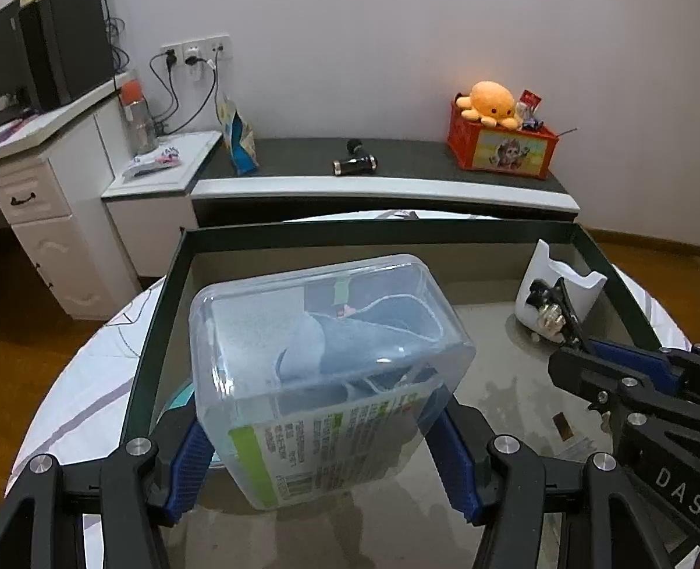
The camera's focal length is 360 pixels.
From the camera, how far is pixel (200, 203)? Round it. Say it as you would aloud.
ninety-three centimetres
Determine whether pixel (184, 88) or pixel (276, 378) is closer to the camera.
pixel (276, 378)
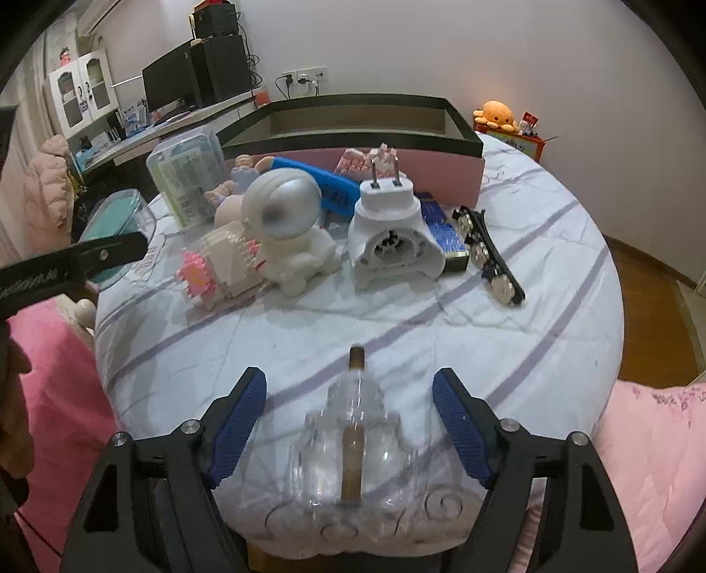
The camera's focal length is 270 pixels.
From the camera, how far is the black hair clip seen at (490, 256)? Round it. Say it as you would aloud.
fifteen centimetres
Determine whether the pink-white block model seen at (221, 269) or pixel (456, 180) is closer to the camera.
the pink-white block model seen at (221, 269)
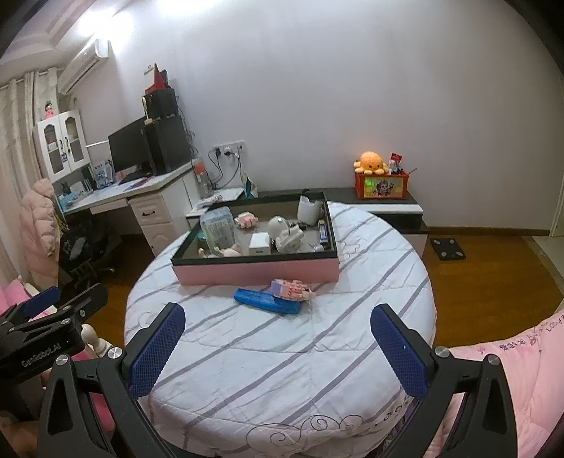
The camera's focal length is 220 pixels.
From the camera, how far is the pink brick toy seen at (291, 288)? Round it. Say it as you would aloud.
twenty-nine centimetres
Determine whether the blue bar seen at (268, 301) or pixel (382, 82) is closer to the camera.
the blue bar seen at (268, 301)
